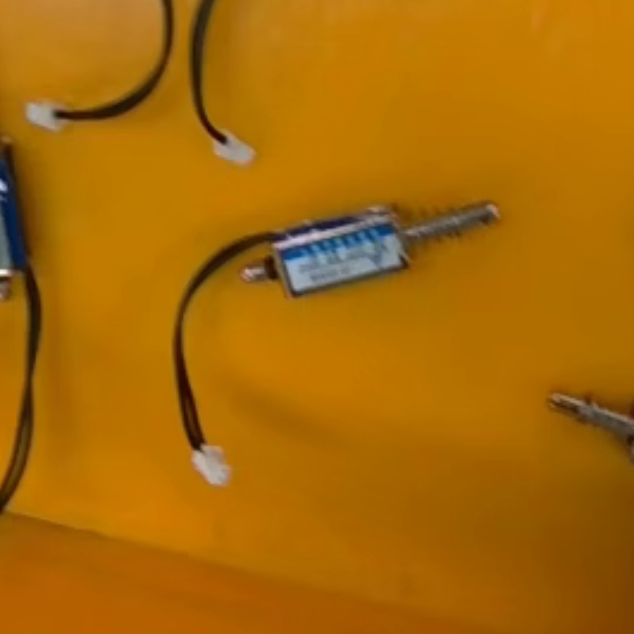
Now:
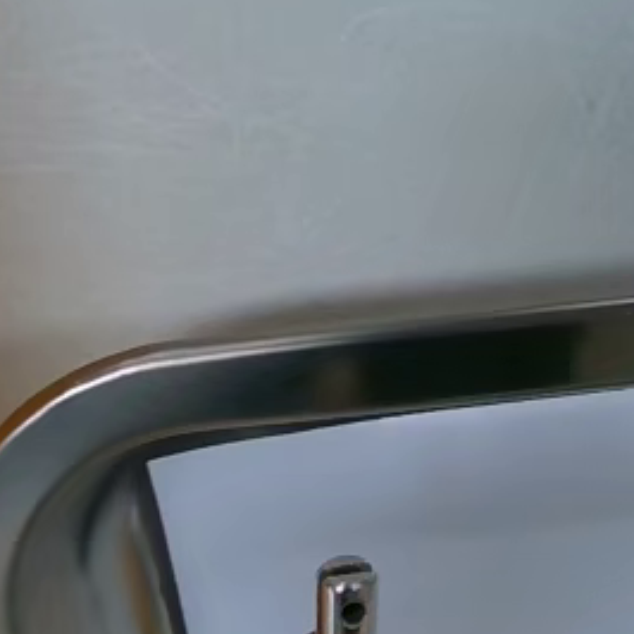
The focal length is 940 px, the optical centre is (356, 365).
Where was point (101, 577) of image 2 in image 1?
out of view
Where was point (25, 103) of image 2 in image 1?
out of view
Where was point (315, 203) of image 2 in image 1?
out of view
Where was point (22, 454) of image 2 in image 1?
out of view
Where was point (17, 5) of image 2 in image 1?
out of view
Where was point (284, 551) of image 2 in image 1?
out of view
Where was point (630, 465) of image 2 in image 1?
out of view
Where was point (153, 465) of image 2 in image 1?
out of view
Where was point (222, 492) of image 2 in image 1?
out of view
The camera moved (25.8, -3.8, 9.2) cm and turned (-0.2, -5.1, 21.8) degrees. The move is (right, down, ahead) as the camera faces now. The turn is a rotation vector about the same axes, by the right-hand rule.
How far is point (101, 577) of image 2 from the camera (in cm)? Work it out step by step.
Match in image 1: out of view, so can't triangulate
Depth by eye ≈ 14.1 cm
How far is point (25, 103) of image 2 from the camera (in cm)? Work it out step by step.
Match in image 1: out of view, so can't triangulate
Depth by eye ≈ 13.2 cm
